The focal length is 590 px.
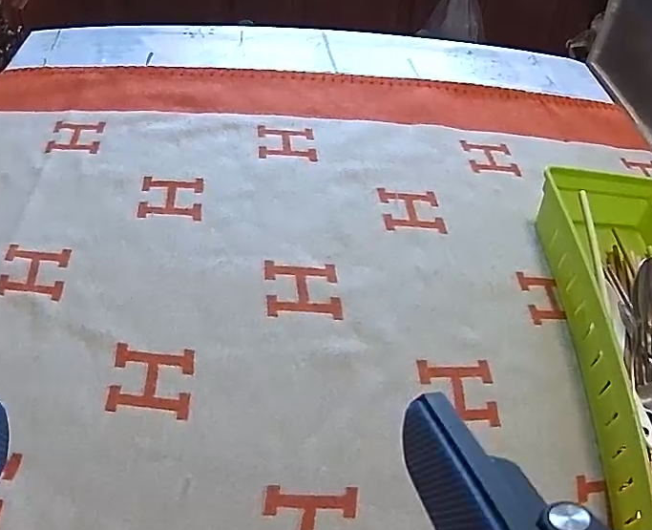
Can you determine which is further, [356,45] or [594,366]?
[356,45]

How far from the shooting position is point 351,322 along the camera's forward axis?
357mm

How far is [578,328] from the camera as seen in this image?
35.7 centimetres

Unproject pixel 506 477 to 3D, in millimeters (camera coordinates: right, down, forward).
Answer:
(32, 36, 92)

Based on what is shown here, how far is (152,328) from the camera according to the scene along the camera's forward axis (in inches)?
13.16

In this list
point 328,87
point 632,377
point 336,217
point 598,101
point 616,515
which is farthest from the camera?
point 598,101

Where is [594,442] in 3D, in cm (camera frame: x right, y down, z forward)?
(16.6, 10.6, 31.7)

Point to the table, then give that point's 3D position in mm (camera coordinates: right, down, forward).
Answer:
(318, 46), at (-3, -229, 590)

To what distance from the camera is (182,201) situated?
16.04 inches

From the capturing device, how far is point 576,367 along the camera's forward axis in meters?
0.352

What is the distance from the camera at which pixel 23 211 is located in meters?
0.383

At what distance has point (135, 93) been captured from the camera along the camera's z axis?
0.494m

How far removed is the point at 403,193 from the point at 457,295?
99 millimetres

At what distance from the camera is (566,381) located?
0.345m

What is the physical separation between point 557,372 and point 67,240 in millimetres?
335

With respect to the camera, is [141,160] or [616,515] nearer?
[616,515]

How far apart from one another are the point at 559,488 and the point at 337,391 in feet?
0.466

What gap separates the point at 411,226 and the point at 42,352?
261 mm
